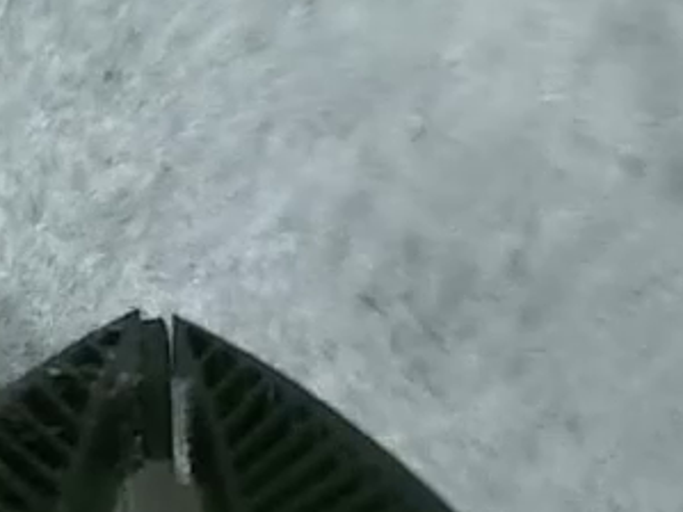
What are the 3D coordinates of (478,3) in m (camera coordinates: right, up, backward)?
(0.026, 0.048, -0.197)

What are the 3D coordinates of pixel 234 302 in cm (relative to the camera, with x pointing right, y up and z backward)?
(-2.0, -0.9, -19.5)

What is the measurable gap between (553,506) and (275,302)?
0.073m

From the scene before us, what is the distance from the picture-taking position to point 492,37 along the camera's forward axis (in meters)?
0.199

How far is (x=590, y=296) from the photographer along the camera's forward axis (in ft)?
0.703

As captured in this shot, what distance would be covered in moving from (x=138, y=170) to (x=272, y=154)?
25mm

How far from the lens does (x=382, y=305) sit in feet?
0.666

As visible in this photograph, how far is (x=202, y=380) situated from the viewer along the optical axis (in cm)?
12.2

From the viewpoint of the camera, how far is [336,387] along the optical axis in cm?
20.4

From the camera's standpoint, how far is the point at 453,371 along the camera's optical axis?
0.688 feet

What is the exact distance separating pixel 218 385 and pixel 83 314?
0.076m

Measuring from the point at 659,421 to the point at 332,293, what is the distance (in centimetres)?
7.5

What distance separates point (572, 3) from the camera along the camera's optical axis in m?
0.202

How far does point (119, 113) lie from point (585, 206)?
9.3 centimetres

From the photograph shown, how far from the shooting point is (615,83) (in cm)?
20.7

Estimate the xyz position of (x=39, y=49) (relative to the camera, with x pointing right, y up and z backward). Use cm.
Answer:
(-5.3, 3.6, -17.7)

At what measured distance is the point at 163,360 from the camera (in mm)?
128

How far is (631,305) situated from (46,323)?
0.379 feet
